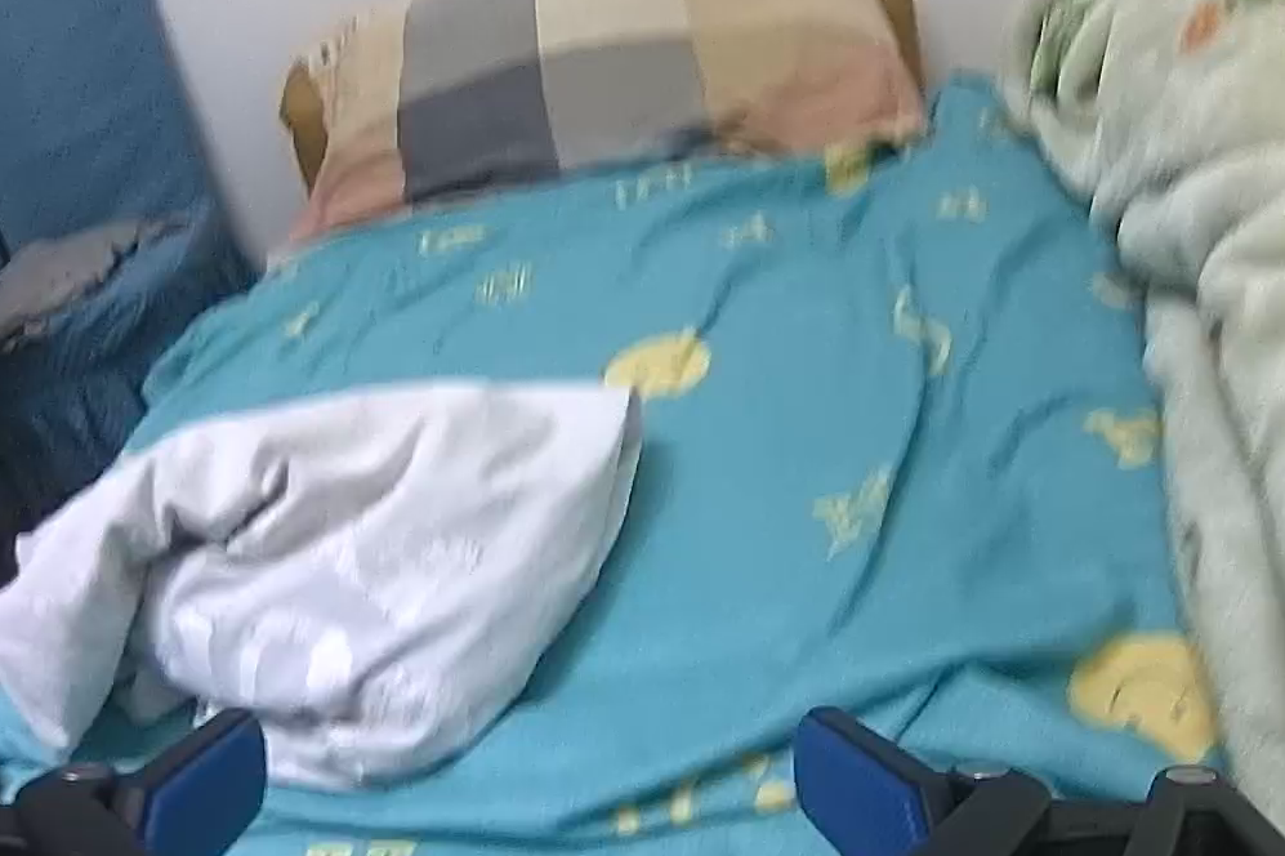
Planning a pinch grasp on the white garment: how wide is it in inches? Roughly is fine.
6 in
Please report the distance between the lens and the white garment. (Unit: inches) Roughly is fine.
14 in
